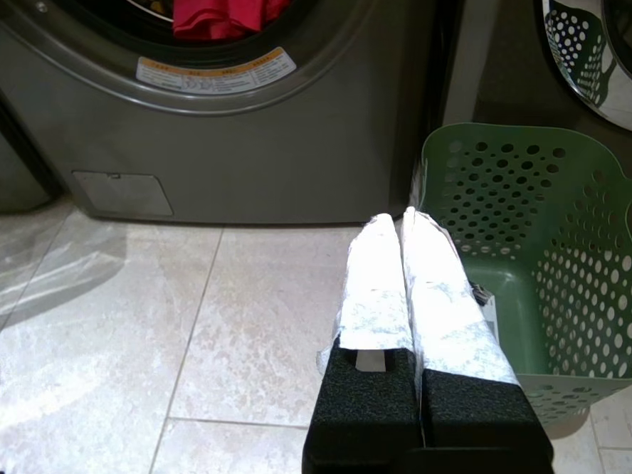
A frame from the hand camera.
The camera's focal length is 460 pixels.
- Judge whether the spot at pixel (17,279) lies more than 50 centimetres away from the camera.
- yes
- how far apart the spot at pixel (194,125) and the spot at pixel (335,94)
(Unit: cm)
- roughly 23.5 centimetres
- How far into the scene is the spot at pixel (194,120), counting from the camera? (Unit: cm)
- roughly 75.6 centimetres
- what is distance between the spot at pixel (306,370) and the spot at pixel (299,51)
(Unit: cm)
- roughly 50.3 centimetres
